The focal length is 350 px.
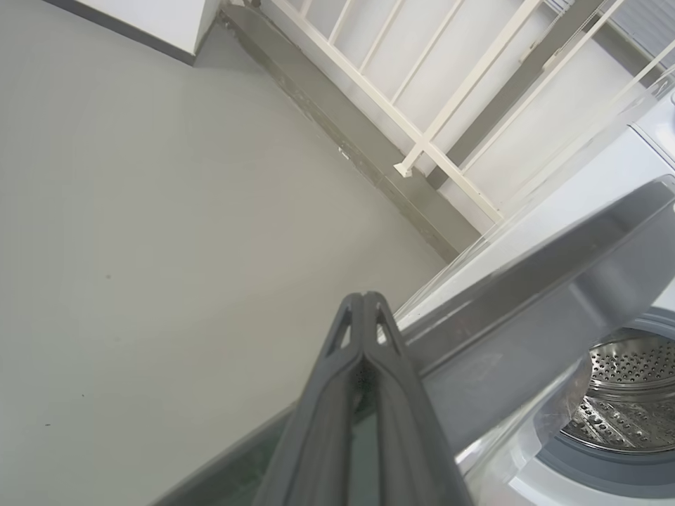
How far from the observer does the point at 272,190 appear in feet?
3.464

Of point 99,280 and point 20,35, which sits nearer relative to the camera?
point 99,280

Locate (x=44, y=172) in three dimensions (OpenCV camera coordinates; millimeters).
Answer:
(-643, -177, 772)

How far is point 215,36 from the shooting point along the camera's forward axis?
138.2 cm

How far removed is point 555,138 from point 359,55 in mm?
756

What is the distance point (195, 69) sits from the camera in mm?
1223

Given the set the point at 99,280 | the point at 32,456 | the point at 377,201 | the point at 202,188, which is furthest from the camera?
the point at 377,201

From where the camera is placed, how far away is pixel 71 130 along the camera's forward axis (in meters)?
0.858

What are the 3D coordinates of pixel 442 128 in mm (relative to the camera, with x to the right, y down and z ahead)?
(368, -432, 1156)

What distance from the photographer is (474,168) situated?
1184 millimetres

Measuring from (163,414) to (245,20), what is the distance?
1.464 metres

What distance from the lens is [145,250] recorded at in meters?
0.782

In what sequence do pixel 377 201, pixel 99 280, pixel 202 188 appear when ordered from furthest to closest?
pixel 377 201 > pixel 202 188 > pixel 99 280

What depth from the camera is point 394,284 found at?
107.4cm

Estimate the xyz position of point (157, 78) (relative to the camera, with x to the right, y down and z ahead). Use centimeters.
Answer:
(-57.3, -56.0, 110.7)

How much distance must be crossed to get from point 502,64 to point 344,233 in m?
0.734

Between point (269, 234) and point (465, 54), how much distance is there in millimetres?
854

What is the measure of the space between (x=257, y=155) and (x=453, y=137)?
674 millimetres

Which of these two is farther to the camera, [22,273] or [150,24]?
[150,24]

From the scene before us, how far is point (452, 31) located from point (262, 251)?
92.5cm

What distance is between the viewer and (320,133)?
4.490ft

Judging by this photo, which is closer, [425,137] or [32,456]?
[32,456]

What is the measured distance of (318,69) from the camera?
4.748 ft
